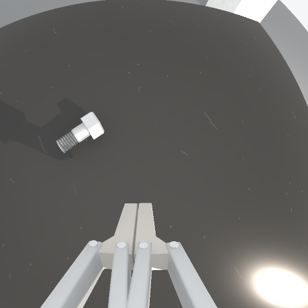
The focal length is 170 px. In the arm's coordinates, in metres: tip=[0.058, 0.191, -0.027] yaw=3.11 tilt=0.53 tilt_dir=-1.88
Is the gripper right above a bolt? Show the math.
Bolt: pixel (82, 132)
Where the gripper would land: (134, 206)
Offset right in the image ≈ -0.053 m
Offset up in the image ≈ 0.071 m
Image right, in the arm's axes = (cos(yaw), sin(yaw)) = (cos(3.11), sin(3.11)) = (-1.000, 0.032)
Image up, in the arm's axes = (-sin(yaw), cos(yaw)) = (-0.032, -1.000)
Move = offset right × image right + offset up × image up = -0.053 × (-1.000, 0.032) + 0.071 × (-0.032, -1.000) = (0.051, -0.073) m
Target = tip + move = (0.058, 0.191) + (0.051, -0.073) = (0.109, 0.118) m
Length of the move = √(0.051² + (-0.073)²) = 0.089 m
Lined up (within 0.02 m)? 0.089 ≥ 0.02, so no
